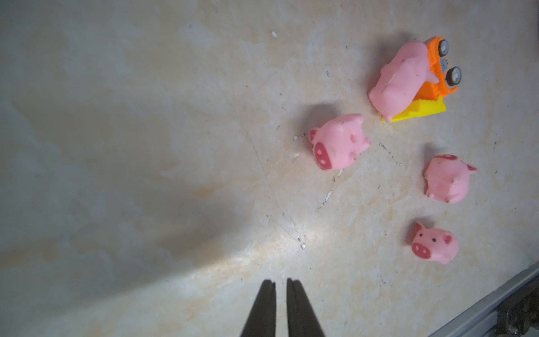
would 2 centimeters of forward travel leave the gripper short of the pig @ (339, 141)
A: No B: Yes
B
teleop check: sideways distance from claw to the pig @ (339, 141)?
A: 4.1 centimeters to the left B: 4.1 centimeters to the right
B
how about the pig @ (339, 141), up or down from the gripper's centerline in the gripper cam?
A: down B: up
B
